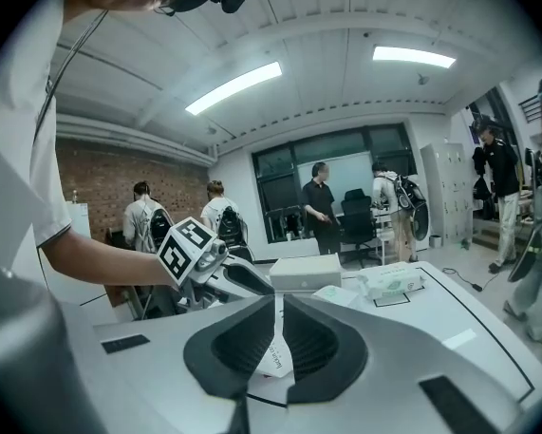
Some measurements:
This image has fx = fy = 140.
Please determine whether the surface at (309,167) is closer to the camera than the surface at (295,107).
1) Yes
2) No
2
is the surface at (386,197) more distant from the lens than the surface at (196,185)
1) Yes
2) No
2
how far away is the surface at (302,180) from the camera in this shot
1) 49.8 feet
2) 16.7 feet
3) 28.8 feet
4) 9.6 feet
4
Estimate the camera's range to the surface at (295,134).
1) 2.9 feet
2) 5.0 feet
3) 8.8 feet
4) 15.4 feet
3
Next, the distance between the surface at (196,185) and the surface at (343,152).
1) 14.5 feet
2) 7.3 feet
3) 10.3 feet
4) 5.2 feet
3
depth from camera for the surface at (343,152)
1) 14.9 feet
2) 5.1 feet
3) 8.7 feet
3
